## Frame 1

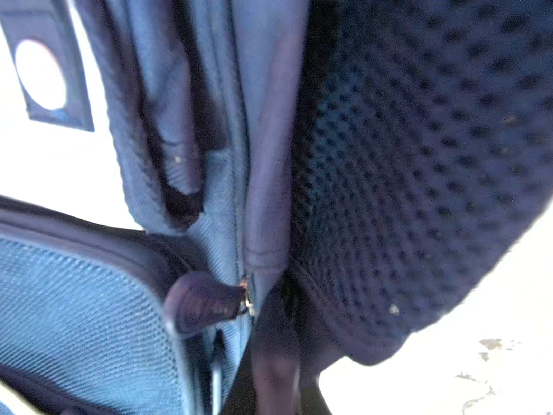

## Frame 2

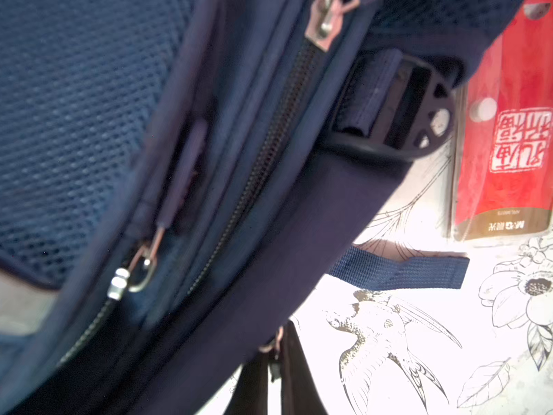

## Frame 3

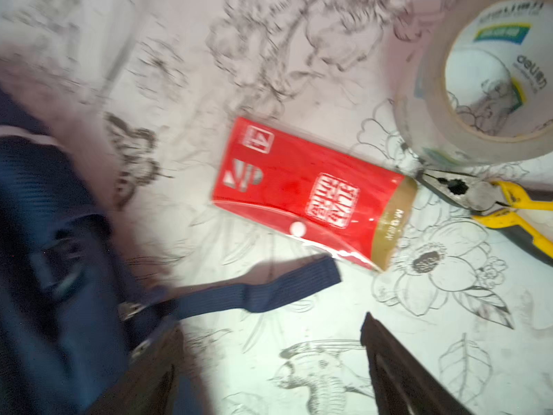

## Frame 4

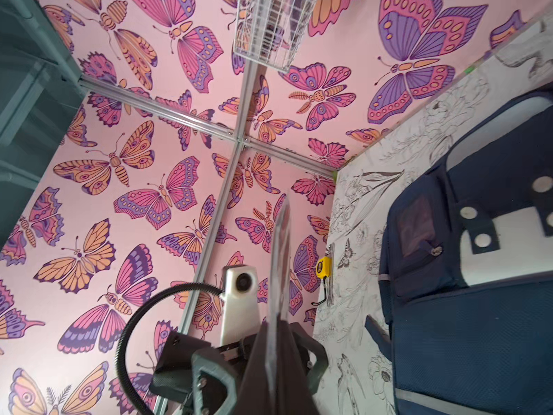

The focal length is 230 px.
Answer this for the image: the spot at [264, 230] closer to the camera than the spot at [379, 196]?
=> no
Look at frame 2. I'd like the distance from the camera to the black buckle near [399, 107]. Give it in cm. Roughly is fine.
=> 8cm
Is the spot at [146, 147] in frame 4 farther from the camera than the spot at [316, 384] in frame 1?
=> yes
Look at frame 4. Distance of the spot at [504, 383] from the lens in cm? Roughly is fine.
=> 20cm
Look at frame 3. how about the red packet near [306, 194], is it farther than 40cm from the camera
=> no
